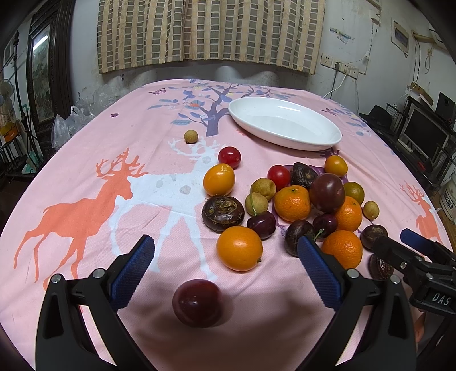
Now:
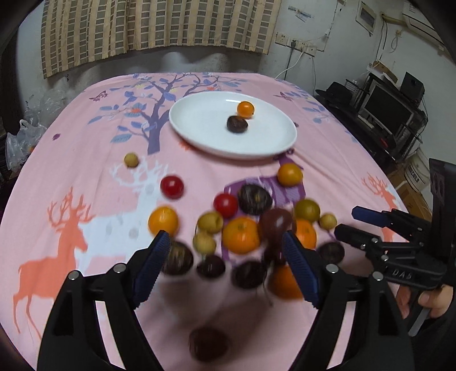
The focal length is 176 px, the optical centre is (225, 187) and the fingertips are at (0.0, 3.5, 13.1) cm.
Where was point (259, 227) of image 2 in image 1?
[311, 194]
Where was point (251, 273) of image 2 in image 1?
[302, 233]
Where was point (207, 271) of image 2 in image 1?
[258, 225]
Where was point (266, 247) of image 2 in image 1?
[316, 214]
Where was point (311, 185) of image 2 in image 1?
[354, 179]
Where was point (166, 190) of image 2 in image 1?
[224, 158]
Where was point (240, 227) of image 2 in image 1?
[293, 190]
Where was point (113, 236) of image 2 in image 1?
[162, 189]
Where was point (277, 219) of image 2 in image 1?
[329, 182]
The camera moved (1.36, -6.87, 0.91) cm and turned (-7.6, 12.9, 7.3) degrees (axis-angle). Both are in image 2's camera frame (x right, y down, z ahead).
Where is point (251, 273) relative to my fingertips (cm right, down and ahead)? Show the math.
Match in image 1: (302, 233)
Lens distortion: too large to triangulate
Depth by eye: about 15.3 cm
Right of the camera: about 2.5 cm
Down from the camera: about 8.2 cm
Offset = (right, down, depth) - fingertips = (2.5, 8.2, 15.3) - (0.0, 3.5, 13.1) = (2.5, 4.7, 2.2) cm
Between the fingers? no
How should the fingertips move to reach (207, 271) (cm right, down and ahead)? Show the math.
Match in image 1: (258, 225)
Lens distortion: too large to triangulate
Depth by eye: about 15.4 cm
Right of the camera: about -1.7 cm
Down from the camera: about 8.0 cm
Offset = (right, down, depth) - fingertips = (-1.7, 8.0, 15.4) - (0.0, 3.5, 13.1) = (-1.7, 4.5, 2.3) cm
Between the fingers? no
